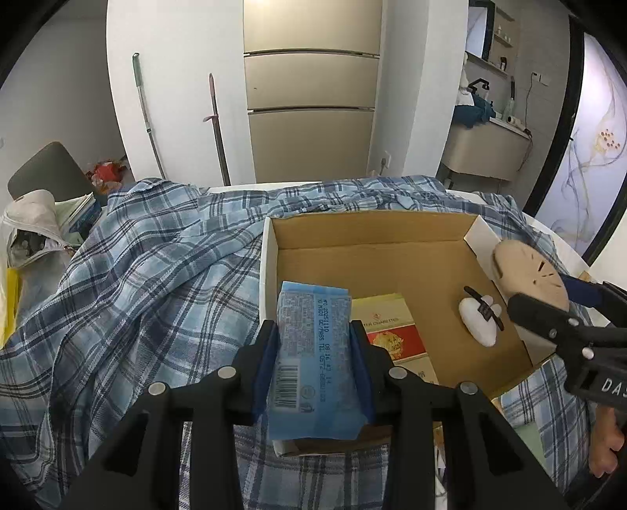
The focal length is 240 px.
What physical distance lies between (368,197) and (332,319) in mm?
213

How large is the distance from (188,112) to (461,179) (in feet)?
6.903

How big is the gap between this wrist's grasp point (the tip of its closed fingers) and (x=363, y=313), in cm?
4.8

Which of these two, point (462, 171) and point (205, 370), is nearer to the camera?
point (205, 370)

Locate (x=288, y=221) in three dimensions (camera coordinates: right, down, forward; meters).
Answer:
(-0.022, -0.038, 0.211)

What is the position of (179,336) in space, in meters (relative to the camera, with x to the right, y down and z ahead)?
(-0.110, 0.058, 0.170)

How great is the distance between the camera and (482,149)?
1.053 metres

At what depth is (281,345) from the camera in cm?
10.7

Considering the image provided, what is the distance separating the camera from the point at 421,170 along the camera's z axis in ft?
3.875

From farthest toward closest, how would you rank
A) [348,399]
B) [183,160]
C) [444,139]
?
[183,160] > [444,139] > [348,399]

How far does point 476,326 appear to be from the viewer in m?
0.155

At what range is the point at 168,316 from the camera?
179 millimetres

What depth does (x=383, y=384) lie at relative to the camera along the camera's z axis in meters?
0.072

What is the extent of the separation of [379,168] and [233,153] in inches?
37.19

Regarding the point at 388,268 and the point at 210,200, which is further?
the point at 210,200

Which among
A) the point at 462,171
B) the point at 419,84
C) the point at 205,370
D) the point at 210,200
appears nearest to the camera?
the point at 205,370

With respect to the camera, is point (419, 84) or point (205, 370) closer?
point (205, 370)

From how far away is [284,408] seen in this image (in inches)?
3.61

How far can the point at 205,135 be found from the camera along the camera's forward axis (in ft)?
3.997

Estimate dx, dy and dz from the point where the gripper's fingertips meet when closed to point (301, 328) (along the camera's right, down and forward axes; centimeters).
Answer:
(-0.5, -0.5, -1.9)

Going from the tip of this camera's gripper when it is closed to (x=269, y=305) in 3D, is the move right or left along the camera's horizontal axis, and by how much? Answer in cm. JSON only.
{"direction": "left", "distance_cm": 2.7}

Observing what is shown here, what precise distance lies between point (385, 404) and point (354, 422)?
0.124 feet

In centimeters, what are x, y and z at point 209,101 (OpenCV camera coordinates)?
(-60.0, -94.3, 106.3)

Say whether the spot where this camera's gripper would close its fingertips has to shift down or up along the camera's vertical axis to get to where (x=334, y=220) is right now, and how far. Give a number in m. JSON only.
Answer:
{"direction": "up", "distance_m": 0.075}

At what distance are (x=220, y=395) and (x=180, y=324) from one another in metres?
0.143

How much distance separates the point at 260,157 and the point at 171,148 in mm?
785

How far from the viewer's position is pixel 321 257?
0.227 metres
